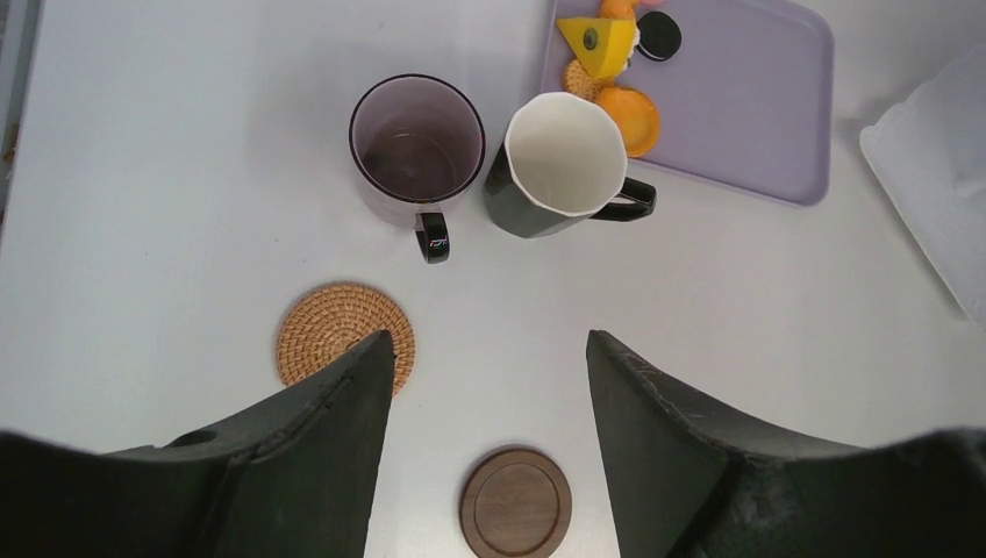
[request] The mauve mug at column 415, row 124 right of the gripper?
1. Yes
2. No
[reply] 2
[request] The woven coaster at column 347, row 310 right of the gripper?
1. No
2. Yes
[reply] 1
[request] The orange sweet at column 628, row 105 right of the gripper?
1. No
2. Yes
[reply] 2
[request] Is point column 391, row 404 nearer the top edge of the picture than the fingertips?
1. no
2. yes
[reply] 1
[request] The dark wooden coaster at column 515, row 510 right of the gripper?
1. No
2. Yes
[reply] 2
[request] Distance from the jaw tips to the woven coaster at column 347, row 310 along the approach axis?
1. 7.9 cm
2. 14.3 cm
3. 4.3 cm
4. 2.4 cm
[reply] 2
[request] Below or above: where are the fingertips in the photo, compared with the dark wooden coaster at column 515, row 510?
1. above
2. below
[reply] 1
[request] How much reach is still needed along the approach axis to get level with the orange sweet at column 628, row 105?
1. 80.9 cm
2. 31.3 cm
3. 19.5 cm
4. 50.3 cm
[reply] 2
